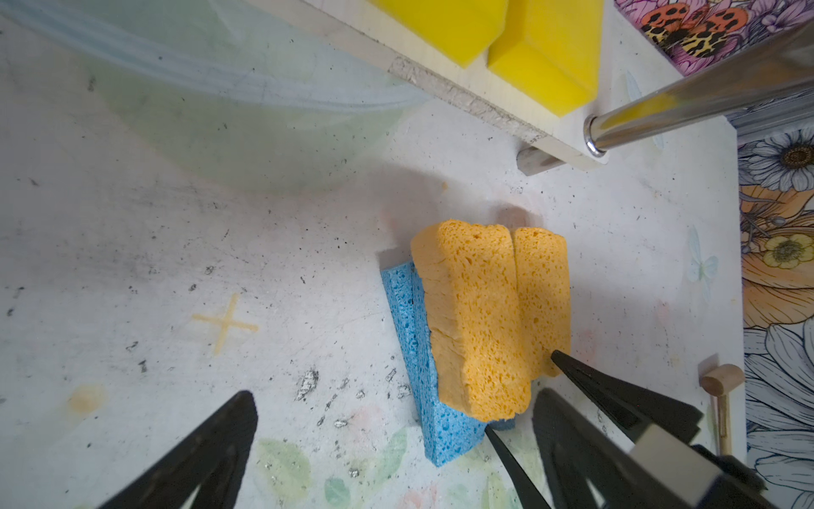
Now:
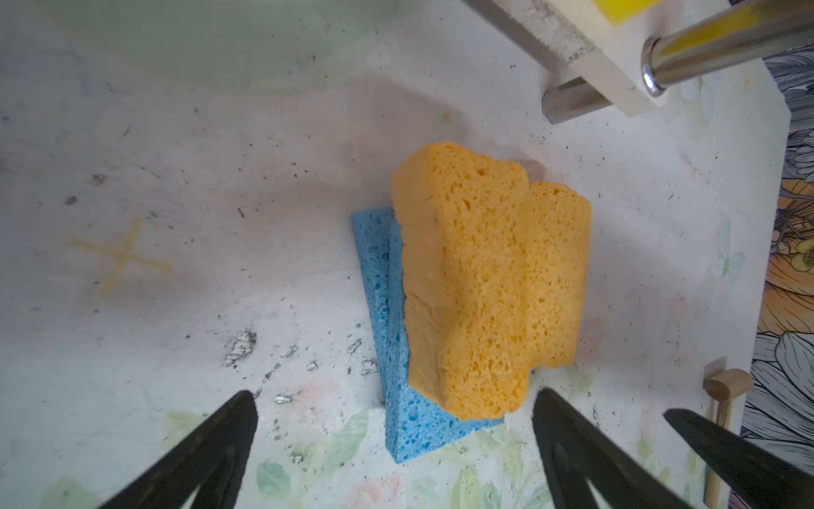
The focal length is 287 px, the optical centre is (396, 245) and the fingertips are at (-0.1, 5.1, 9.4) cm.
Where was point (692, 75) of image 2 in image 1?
[623, 142]
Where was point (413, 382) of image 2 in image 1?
[443, 398]
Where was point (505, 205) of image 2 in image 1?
[496, 256]
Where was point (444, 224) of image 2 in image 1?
[455, 278]
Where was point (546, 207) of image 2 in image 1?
[529, 246]
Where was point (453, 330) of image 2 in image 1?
[470, 353]
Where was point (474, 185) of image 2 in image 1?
[472, 246]
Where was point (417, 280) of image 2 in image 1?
[439, 318]
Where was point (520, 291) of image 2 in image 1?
[515, 317]
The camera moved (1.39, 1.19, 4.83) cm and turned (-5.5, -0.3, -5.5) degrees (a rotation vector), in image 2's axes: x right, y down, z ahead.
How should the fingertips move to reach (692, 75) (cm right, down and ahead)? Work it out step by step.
In image 1: (623, 142)
Lens distortion: small
Corrected for the turn = (623, 142) rotated by (5.5, 0.3, 5.5) degrees = (644, 133)
Disparity in y = 133 - 75 = 58 px
Pixels from centre = 133 - 245 = -112 px
Depth = (focal length * move down - pixels from centre * move ahead) / disparity = (287 * 1.19 - (-112) * 4.83) / 58 = (341.53 - (-540.96)) / 58 = 882.49 / 58 = 15.2 cm
Right of the camera ~ 15.8 cm
Down from the camera ~ -8.4 cm
Offset = (right, down, depth) - fingertips = (15.8, -8.4, 15.2) - (-0.1, 5.1, 9.4) = (15.9, -13.5, 5.8) cm
Between the fingers? no
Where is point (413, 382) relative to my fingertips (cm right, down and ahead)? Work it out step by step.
In image 1: (443, 398)
Lens distortion: small, but non-square pixels can throw off triangulation
Depth by eye ~ 13.9 cm
Right of the camera ~ 0.8 cm
Down from the camera ~ 6.2 cm
Offset = (right, down, depth) - fingertips = (0.8, 6.2, 13.9) - (-0.1, 5.1, 9.4) = (0.9, 1.1, 4.5) cm
Between the fingers? no
